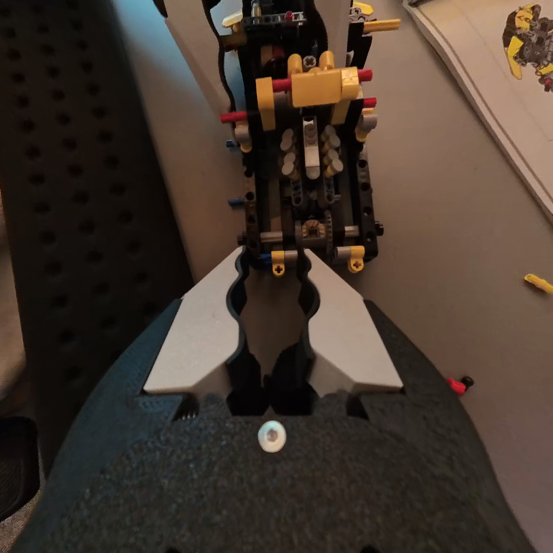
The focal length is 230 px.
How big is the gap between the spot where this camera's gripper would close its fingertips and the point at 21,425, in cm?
25.0

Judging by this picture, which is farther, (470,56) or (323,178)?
(470,56)

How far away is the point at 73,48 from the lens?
0.178 meters

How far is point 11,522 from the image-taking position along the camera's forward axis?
7.06 inches

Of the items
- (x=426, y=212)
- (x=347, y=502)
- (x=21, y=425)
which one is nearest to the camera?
(x=347, y=502)

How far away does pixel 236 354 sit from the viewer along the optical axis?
0.072m

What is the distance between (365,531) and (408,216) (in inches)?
6.88

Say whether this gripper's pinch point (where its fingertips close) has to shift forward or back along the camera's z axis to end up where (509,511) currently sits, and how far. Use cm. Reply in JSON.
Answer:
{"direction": "back", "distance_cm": 10.9}

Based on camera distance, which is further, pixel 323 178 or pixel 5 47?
pixel 5 47

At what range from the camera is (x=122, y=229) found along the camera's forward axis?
0.499ft

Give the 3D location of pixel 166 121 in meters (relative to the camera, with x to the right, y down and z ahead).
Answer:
(-0.090, -0.127, 0.189)

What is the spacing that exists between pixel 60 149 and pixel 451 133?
11.15 inches

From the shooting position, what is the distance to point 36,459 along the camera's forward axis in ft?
0.612

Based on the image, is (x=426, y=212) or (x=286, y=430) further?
(x=426, y=212)

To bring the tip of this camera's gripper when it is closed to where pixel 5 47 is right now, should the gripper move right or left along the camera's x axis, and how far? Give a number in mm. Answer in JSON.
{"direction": "left", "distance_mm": 201}

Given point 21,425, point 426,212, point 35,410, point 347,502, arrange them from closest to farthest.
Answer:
point 347,502 → point 35,410 → point 426,212 → point 21,425

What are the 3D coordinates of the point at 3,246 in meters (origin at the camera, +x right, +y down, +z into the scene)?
(-0.192, -0.021, 0.163)

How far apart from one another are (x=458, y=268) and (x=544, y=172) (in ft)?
0.312

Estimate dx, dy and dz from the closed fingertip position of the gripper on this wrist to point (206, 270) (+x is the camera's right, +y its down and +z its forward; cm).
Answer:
(-4.9, 1.1, 1.5)

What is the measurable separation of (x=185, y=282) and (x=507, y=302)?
0.707 feet

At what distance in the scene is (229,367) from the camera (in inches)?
2.71

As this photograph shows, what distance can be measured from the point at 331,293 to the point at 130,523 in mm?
83

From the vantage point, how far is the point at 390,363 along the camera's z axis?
0.227ft

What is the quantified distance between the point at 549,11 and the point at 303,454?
13.91 inches

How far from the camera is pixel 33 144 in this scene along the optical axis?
159 millimetres

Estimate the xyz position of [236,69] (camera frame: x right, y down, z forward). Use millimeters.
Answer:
(-34, -173, 194)

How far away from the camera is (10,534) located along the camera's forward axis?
0.177 m
